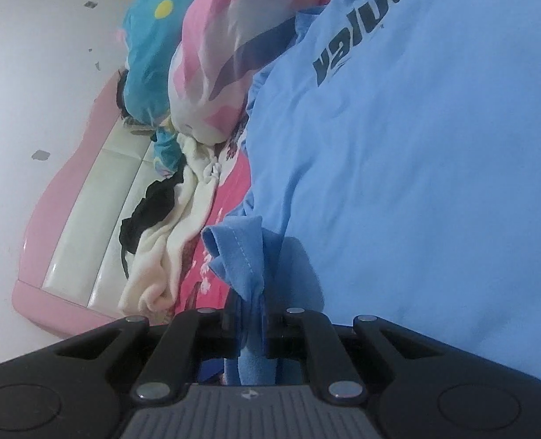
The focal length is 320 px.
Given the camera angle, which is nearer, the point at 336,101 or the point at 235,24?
the point at 336,101

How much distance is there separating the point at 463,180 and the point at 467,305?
0.047 meters

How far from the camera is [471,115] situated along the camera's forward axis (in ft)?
0.363

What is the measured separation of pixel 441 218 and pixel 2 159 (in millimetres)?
1566

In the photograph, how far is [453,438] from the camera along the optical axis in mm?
42

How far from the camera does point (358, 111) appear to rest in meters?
0.200

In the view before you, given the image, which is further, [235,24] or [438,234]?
[235,24]

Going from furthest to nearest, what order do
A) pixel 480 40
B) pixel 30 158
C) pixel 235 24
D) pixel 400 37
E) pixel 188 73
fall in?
1. pixel 30 158
2. pixel 188 73
3. pixel 235 24
4. pixel 400 37
5. pixel 480 40

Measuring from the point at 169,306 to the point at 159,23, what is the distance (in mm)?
644

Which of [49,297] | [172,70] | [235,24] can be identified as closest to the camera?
[235,24]

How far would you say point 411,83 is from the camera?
6.06 inches

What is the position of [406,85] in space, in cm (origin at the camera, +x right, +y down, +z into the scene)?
(7.4, -7.2, 15.7)

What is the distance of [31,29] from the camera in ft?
4.324

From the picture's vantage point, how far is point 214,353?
9.1 cm

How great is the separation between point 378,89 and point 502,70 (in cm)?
9.4

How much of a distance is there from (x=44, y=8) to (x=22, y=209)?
1.428 metres

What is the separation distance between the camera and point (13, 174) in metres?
1.066

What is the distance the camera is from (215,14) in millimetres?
407

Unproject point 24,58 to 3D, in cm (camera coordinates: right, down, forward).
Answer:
(-131.1, -88.0, 125.1)

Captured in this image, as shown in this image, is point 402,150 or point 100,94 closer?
point 402,150

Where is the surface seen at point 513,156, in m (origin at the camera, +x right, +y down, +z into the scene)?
(0.084, -0.021, 0.089)

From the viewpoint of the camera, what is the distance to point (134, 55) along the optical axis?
2.295 feet

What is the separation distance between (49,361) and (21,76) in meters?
1.847
